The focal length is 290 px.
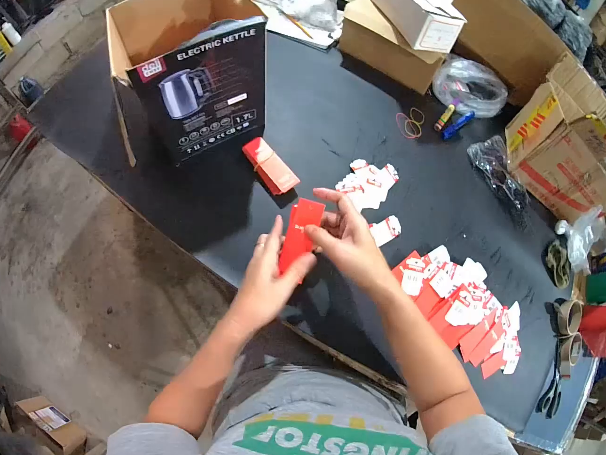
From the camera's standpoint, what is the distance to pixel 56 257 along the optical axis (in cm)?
105.2

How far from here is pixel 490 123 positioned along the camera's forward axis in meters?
0.605

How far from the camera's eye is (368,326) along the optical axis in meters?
0.422

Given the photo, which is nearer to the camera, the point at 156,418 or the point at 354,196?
the point at 156,418

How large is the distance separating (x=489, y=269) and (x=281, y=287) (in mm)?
411

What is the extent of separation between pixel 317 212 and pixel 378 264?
104mm

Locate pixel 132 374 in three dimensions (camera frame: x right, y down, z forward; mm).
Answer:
(-705, 642, 952)

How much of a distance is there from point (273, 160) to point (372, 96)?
0.920ft

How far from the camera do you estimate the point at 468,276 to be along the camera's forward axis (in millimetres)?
439

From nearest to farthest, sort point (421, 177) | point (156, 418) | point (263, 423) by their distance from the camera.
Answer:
point (263, 423) → point (156, 418) → point (421, 177)

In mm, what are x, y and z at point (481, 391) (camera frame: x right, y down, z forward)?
(353, 312, 408)

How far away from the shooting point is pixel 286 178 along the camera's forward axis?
17.58 inches

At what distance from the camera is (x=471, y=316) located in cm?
42.0

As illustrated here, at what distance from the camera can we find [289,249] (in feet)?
1.265

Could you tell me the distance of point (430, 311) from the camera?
428mm

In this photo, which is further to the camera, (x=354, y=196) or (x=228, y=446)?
(x=354, y=196)

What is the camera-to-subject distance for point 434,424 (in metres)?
0.280

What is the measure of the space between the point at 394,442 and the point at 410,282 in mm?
256

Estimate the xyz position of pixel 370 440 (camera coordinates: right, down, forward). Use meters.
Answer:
(0.077, 0.217, 0.231)

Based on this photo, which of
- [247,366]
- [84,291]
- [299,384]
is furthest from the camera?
[84,291]

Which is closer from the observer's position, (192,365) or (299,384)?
(192,365)

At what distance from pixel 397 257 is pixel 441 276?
0.271 ft

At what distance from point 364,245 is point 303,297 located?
14.6cm
